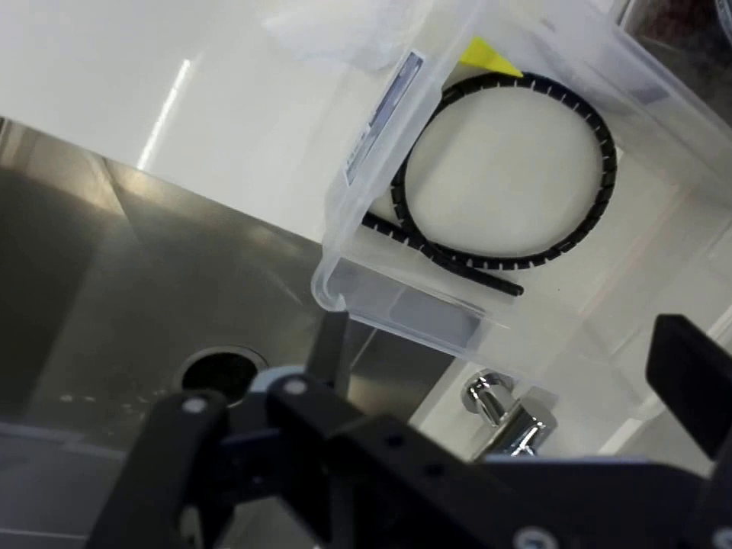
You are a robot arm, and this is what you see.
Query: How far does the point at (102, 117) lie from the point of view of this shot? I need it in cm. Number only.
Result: 33.6
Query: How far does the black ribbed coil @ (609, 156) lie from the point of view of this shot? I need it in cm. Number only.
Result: 43.2
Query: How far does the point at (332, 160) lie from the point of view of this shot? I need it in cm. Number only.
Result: 38.6
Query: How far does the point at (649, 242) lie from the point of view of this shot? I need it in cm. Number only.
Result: 49.3
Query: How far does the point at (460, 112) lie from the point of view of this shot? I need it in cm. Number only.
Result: 39.1
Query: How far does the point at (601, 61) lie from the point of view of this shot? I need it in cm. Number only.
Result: 38.9
